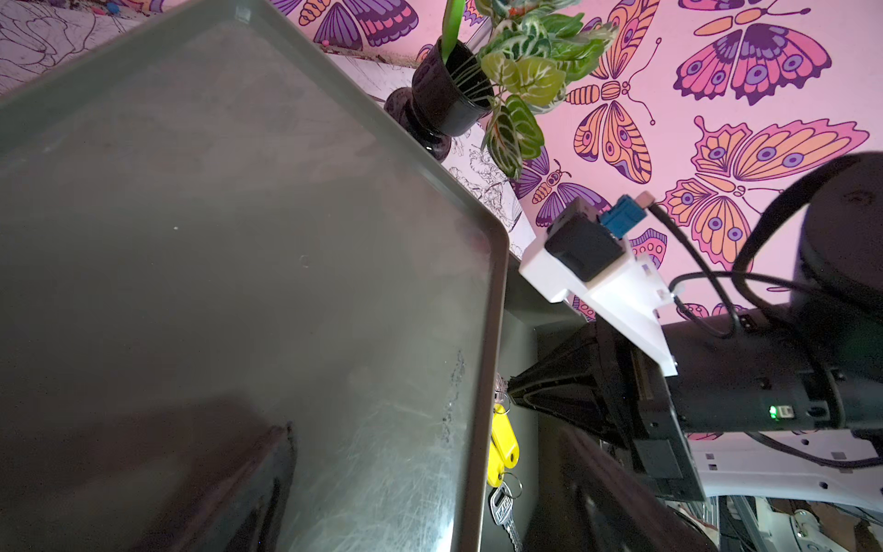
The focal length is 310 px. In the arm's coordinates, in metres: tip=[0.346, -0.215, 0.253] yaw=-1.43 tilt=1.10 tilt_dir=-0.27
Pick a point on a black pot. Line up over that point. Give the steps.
Black pot: pixel (430, 108)
Where the gripper would land: (370, 445)
Gap right in the picture ≈ 0.080 m
Gap up in the picture ≈ 0.322 m
Picture right, in the arm's axes = (cos(yaw), sin(yaw)) = (cos(-1.43), sin(-1.43)) = (0.140, -0.990)
Picture up, in the arm's axes = (-sin(yaw), cos(yaw)) = (0.990, 0.140)
Move = gap right × picture right + gap up × picture up = 0.080 × (0.140, -0.990) + 0.322 × (0.990, 0.140) = (0.330, -0.034) m
Target = tip + move = (0.346, -0.215) + (0.330, -0.034) = (0.676, -0.249) m
Distance to move = √(0.330² + (-0.034)²) = 0.332 m
Lined up to begin with (within 0.02 m)? 0.332 ≥ 0.02, so no
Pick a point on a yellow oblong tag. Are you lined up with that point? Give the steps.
Yellow oblong tag: pixel (504, 439)
Where the gripper would land: (370, 445)
Gap right in the picture ≈ 0.142 m
Gap up in the picture ≈ 0.003 m
Picture right, in the arm's axes = (cos(yaw), sin(yaw)) = (cos(-1.43), sin(-1.43)) = (0.140, -0.990)
Picture up, in the arm's axes = (-sin(yaw), cos(yaw)) = (0.990, 0.140)
Move = gap right × picture right + gap up × picture up = 0.142 × (0.140, -0.990) + 0.003 × (0.990, 0.140) = (0.023, -0.140) m
Target = tip + move = (0.346, -0.215) + (0.023, -0.140) = (0.369, -0.355) m
Distance to move = √(0.023² + (-0.140)²) = 0.142 m
Lined up (within 0.02 m)? 0.142 ≥ 0.02, so no
